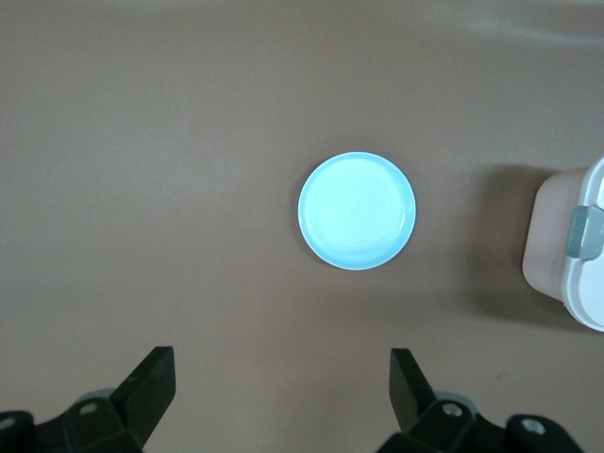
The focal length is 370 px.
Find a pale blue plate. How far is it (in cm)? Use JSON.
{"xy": [357, 200], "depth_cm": 59.0}
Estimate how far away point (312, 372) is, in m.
0.612
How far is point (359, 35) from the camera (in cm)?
57.6
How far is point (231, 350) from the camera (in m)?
0.608
